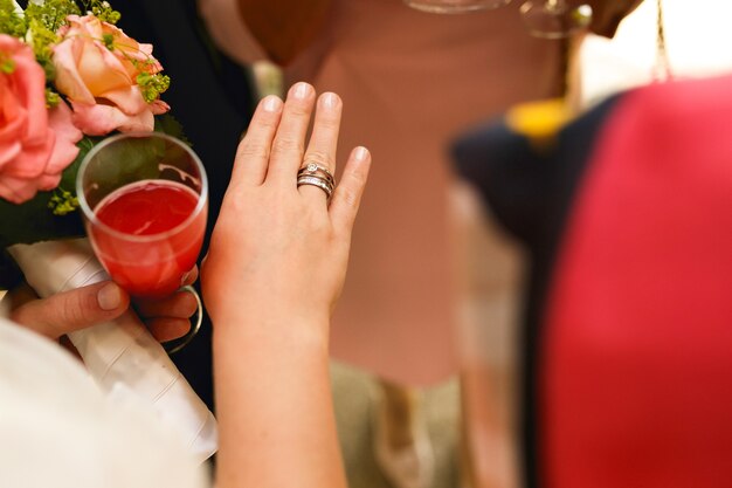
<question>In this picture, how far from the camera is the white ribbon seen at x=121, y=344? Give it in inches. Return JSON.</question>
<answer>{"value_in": 29.1}</answer>
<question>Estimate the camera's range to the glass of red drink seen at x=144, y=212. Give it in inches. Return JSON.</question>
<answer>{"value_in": 28.0}</answer>
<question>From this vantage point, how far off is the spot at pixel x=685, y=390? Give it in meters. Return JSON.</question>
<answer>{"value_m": 0.684}</answer>
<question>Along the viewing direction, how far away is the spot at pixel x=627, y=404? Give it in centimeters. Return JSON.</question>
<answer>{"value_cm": 70.7}</answer>
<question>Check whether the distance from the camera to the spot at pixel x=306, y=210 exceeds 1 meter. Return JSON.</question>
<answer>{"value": false}</answer>
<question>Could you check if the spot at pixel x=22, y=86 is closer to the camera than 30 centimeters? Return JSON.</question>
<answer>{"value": false}</answer>
